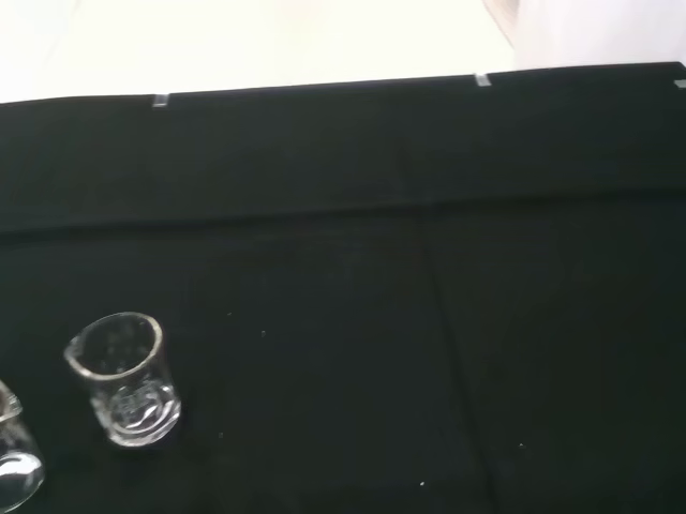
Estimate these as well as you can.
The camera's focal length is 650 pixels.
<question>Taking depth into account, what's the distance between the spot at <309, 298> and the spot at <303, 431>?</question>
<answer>163mm.</answer>
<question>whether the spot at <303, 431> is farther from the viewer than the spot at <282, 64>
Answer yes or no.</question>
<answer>No.</answer>
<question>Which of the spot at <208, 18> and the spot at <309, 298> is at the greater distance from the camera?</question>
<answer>The spot at <208, 18>.</answer>
